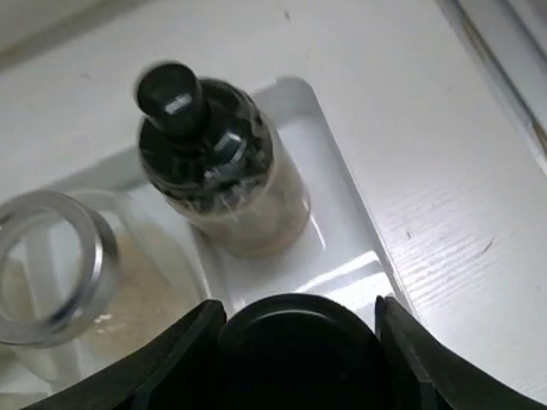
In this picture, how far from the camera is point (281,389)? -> 11.3 cm
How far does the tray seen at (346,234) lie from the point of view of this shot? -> 32.9 cm
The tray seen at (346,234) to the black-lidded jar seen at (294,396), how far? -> 22.1 cm
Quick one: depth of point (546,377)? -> 27.9 cm
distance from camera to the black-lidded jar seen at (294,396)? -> 11.2 cm
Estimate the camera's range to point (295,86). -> 33.5 cm
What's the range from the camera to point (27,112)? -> 41.5 cm
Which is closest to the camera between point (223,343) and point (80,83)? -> Point (223,343)
